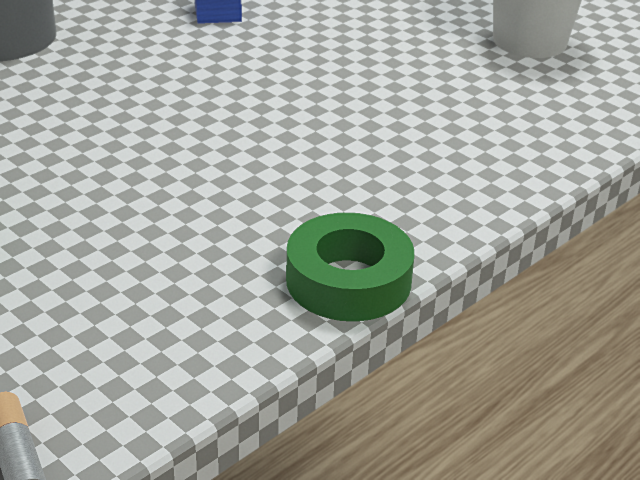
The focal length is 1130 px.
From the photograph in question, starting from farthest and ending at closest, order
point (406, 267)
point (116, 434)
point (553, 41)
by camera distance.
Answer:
point (553, 41)
point (406, 267)
point (116, 434)

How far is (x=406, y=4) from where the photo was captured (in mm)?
793

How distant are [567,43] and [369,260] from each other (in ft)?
0.908

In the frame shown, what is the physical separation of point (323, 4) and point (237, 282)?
317mm

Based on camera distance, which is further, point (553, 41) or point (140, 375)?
point (553, 41)

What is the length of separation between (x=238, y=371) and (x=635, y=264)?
1.584 m

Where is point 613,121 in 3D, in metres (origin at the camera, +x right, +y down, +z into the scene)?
(0.174, -0.070, 0.669)

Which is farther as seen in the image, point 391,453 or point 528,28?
point 391,453

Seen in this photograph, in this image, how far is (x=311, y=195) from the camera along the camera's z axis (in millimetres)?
595

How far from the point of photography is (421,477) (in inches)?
60.96

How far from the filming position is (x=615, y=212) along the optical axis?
6.838 feet

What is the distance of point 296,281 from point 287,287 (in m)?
0.016

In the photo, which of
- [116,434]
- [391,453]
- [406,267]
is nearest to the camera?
[116,434]

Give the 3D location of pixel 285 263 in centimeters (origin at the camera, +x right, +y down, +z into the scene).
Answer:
(-1.7, 1.1, 54.7)

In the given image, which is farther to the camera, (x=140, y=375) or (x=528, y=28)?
(x=528, y=28)

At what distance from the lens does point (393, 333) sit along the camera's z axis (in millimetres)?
526

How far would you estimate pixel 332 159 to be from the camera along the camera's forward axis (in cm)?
62.5

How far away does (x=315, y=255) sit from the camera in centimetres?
52.1

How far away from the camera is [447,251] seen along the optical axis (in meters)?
0.559

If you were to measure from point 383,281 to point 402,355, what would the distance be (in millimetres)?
1255

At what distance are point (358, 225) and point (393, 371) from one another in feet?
3.932

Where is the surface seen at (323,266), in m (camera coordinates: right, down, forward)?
(0.002, 0.012, 0.515)

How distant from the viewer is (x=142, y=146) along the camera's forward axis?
630mm
